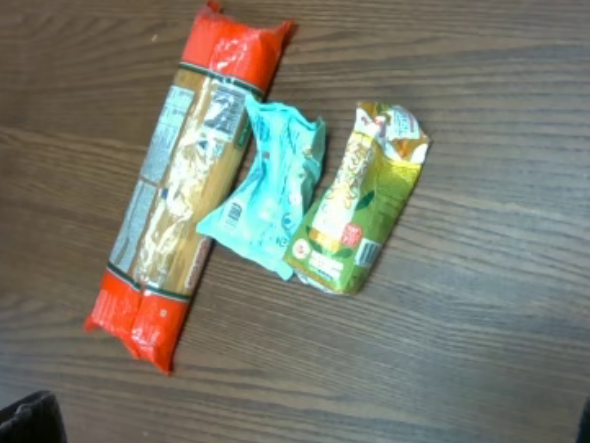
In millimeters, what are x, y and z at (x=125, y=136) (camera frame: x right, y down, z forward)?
(-159, -80, 505)

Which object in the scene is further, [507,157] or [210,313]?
[210,313]

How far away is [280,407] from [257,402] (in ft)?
0.07

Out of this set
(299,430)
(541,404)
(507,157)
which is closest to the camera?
(541,404)

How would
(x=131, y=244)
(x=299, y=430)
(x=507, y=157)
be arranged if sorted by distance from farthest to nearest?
1. (x=131, y=244)
2. (x=299, y=430)
3. (x=507, y=157)

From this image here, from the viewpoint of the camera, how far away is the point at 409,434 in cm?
37.7

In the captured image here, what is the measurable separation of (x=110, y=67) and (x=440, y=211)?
0.35 meters

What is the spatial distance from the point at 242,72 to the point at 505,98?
20.4 centimetres

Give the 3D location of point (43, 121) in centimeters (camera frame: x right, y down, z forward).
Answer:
(-25.4, -10.1, 54.7)

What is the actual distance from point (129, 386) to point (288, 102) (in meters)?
0.28

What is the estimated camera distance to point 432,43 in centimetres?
40.7

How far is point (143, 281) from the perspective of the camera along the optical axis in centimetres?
43.5

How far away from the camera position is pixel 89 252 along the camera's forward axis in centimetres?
50.4

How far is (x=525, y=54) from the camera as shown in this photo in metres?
0.38

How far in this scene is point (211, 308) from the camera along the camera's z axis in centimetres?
44.9

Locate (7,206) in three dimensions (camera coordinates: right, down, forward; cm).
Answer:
(-29.3, -1.5, 55.1)

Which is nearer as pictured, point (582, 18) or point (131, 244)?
point (582, 18)

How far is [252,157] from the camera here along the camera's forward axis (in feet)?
1.48

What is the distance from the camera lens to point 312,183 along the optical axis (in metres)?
0.41

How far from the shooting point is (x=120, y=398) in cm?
47.2

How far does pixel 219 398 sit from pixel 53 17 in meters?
0.42

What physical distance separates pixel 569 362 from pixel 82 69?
1.648 feet

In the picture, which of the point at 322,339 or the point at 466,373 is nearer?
the point at 466,373
